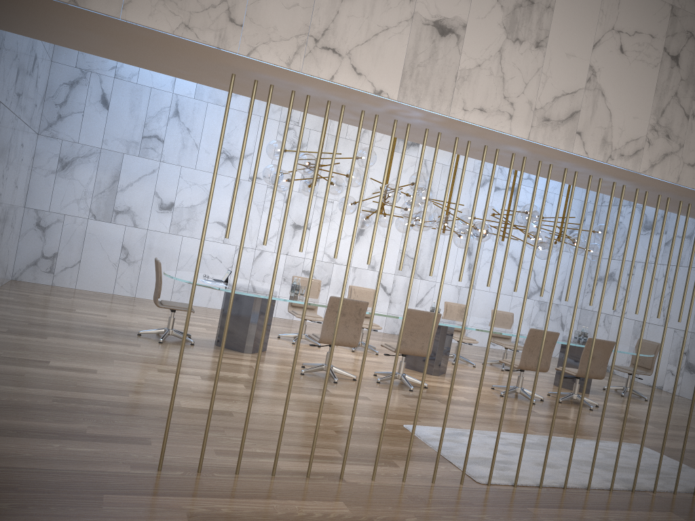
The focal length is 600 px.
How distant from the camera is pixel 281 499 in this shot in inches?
141

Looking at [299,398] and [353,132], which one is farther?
[353,132]

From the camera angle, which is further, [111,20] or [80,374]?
[80,374]

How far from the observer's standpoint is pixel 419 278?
12.8 m

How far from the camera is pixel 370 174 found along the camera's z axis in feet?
40.2

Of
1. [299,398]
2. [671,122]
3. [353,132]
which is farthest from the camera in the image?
[353,132]

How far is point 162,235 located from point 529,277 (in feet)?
26.4

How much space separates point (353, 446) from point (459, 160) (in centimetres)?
922

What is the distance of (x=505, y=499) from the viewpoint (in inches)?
169

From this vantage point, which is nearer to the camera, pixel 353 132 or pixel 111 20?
pixel 111 20

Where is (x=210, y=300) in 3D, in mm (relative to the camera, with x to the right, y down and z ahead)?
(-2581, 762, 11358)

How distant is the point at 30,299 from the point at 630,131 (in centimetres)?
804

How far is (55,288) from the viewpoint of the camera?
10139mm

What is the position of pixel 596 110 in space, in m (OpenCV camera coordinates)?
(1.76, -1.06, 4.25)

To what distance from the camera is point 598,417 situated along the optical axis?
7.95 m

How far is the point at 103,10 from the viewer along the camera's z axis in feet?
10.2

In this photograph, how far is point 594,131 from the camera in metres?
4.26

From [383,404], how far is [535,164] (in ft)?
9.87

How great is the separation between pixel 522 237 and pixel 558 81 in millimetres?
9910

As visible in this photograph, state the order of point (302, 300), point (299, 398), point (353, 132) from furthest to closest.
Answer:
point (353, 132), point (302, 300), point (299, 398)

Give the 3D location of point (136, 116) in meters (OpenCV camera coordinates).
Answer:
(-3.74, -2.55, 10.65)

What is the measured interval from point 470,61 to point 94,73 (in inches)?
335

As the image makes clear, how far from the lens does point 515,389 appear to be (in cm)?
828
